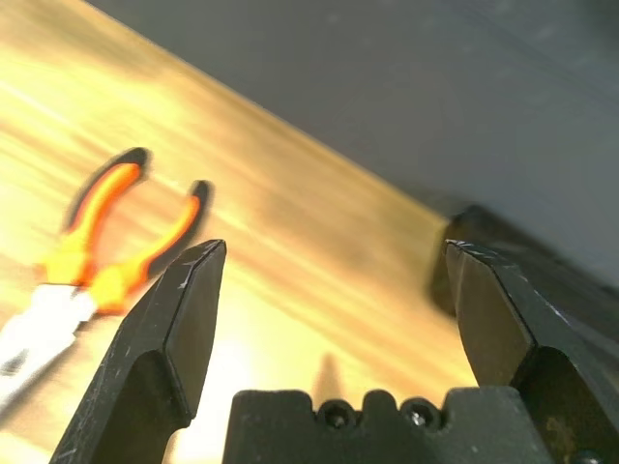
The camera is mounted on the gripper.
Who's farther from the camera here, the pliers at (70, 259) or the spot at (345, 166)?
Answer: the spot at (345, 166)
Which is further off, the spot at (160, 406) or the spot at (356, 304)?
Answer: the spot at (356, 304)
Which one is more distant from the lens: the spot at (492, 116) or the spot at (78, 297)?
Answer: the spot at (492, 116)
I need to know if the spot at (564, 306) is closer than 20 inches to the camera.
Answer: yes
How far apart, point to point, are the pliers at (70, 259) and the spot at (356, 304)?
Answer: 6.0 inches
Please tell me the depth of the spot at (214, 368) as seen from the camera.
Answer: 7.3 inches
